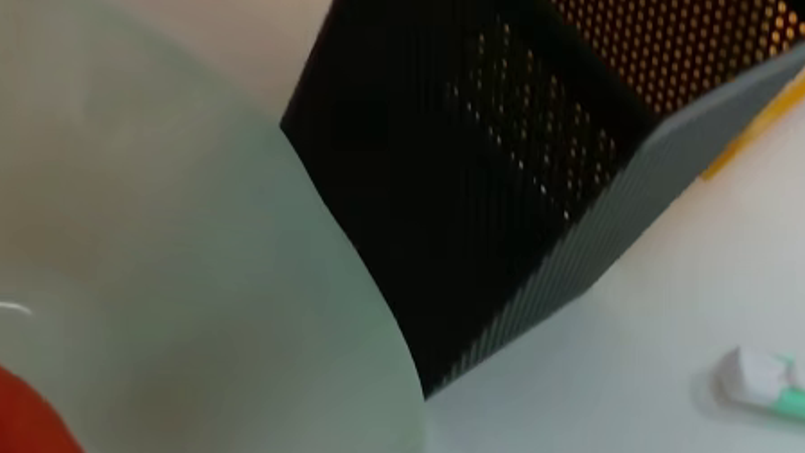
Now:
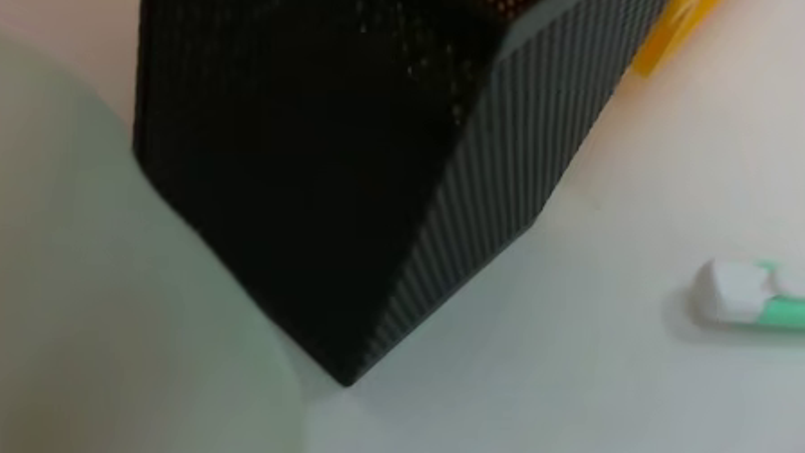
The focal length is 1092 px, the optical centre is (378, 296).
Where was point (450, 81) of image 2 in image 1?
[590, 158]
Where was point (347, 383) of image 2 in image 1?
[426, 397]
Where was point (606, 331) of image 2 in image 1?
[642, 395]
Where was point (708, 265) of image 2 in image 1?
[735, 351]
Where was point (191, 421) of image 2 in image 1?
[320, 406]
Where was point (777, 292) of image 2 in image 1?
[791, 383]
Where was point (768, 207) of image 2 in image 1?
[786, 312]
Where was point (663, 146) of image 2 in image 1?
[703, 245]
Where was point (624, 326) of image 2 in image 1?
[657, 393]
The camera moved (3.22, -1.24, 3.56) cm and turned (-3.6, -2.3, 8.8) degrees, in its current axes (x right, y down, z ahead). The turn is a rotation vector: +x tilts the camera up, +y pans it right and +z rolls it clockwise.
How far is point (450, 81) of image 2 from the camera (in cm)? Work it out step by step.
Same point in image 1: (590, 158)
Lens distortion: small
Without the rotation = (590, 158) rotated by (3.6, 2.3, -8.8) degrees = (609, 51)
Disparity in x = 609 - 450 = 159 px
Pixels from centre = 609 - 378 = 231 px
Depth = (focal length * move right - pixels from centre * move ahead) / disparity = (1092 * 3.22 - 231 * 3.56) / 159 = (3516.24 - 822.36) / 159 = 2693.88 / 159 = 16.9 cm
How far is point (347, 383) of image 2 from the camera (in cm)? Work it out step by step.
Same point in image 1: (426, 397)
Lens distortion: small
Without the rotation = (426, 397) rotated by (3.6, 2.3, -8.8) degrees = (479, 317)
Disparity in x = 479 - 347 = 132 px
Pixels from centre = 479 - 378 = 101 px
Depth = (focal length * move right - pixels from centre * move ahead) / disparity = (1092 * 3.22 - 101 * 3.56) / 132 = (3516.24 - 359.56) / 132 = 3156.68 / 132 = 23.9 cm
